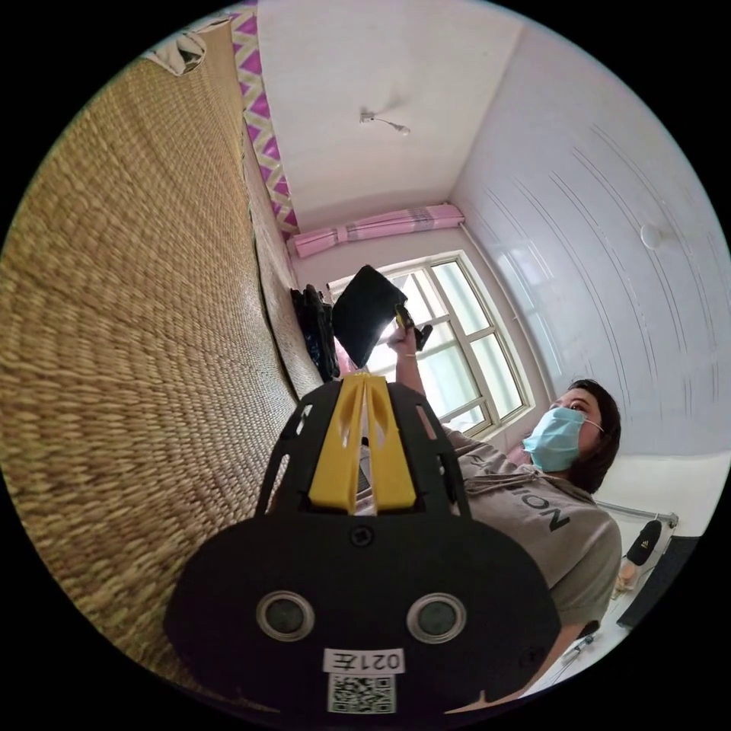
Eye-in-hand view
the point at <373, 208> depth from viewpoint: 8 ft
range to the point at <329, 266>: 8 ft
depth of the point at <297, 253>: 8 ft
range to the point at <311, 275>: 8 ft
